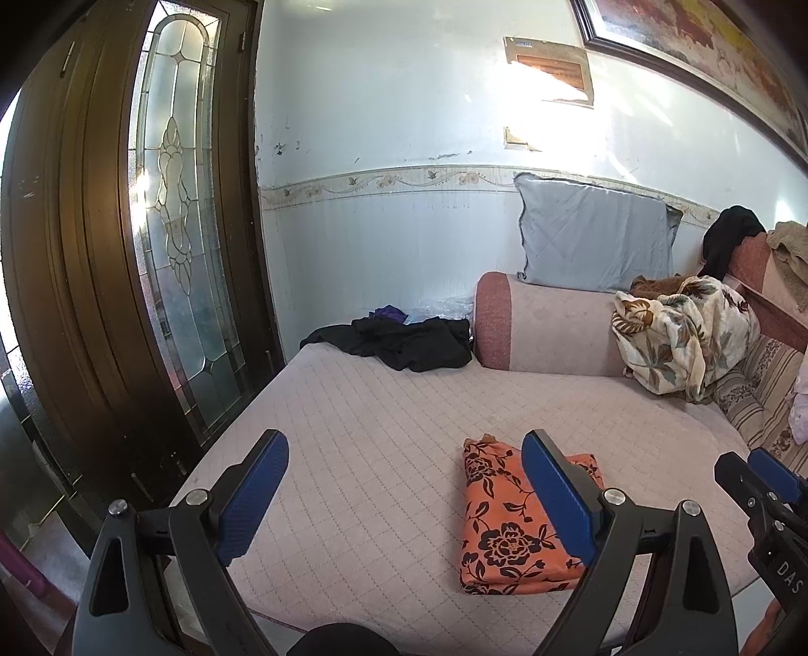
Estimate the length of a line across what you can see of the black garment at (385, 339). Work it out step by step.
Physical size: about 13.6 cm
Endpoints: (385, 364), (386, 317)
Size in the image = sqrt((386 - 385)^2 + (364 - 317)^2) = 47 px
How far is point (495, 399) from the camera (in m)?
0.706
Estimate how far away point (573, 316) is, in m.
0.804
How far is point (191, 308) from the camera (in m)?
0.809
